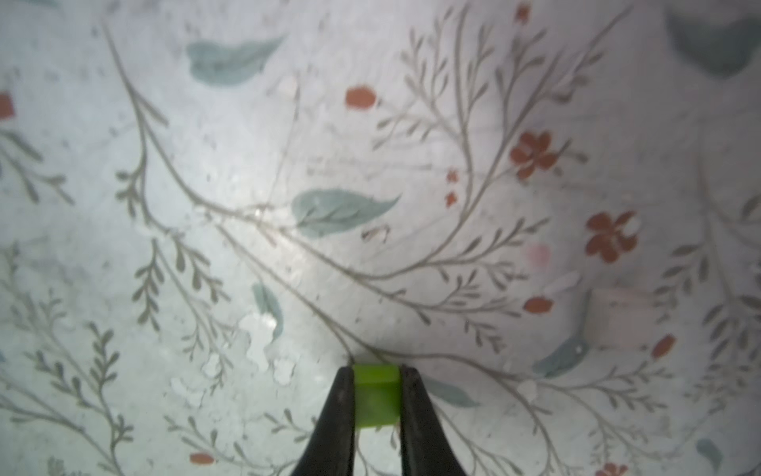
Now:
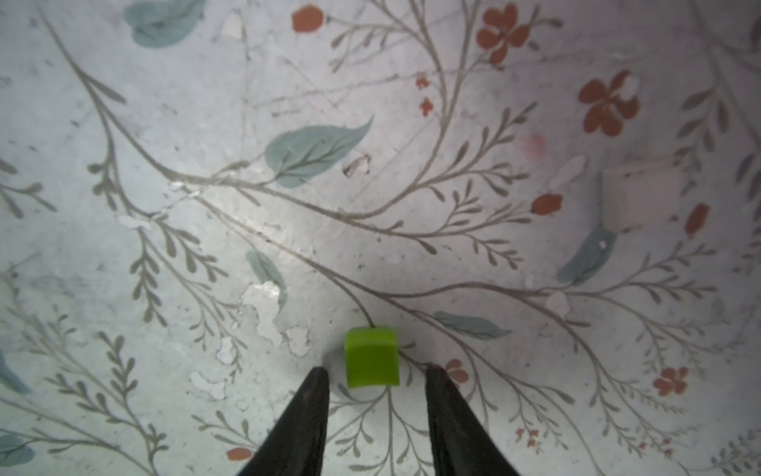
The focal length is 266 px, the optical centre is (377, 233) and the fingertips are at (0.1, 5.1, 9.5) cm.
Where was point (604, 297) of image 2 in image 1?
[569, 393]
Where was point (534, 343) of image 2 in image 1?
[499, 419]
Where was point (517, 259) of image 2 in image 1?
[501, 345]
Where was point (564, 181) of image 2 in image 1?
[557, 290]
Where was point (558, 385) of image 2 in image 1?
[512, 458]
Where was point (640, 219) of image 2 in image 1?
[616, 340]
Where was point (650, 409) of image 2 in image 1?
out of view
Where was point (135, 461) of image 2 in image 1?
[96, 445]
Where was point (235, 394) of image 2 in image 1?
[211, 405]
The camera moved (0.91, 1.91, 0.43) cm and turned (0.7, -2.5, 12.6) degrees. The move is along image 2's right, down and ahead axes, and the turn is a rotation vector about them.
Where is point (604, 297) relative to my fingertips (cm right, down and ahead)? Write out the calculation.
In image 1: (569, 393)
Lens distortion: small, but non-square pixels can throw off triangulation
Depth ≈ 9.2 cm
Right of the camera = (x - centre x) * depth / focal length = (604 - 377) * 9.2 / 266 = 7.9 cm
Down from the camera = (y - centre y) * depth / focal length = (297 - 233) * 9.2 / 266 = 2.2 cm
Offset = (right, down, depth) - fingertips = (7.9, 2.2, 9.2) - (0.1, 5.1, 9.5) = (7.8, -2.9, -0.3) cm
Between the fingers? no
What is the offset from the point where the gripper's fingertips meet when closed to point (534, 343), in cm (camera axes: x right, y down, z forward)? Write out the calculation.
In image 1: (499, 419)
Lens distortion: small, but non-square pixels can throw off triangulation
Depth ≈ 9.7 cm
Right of the camera ≈ 5.8 cm
Down from the camera ≈ 3.8 cm
Offset = (right, down, depth) - fingertips = (5.8, 3.8, 9.7) - (0.1, 5.1, 9.5) = (5.7, -1.3, 0.2) cm
Between the fingers? no
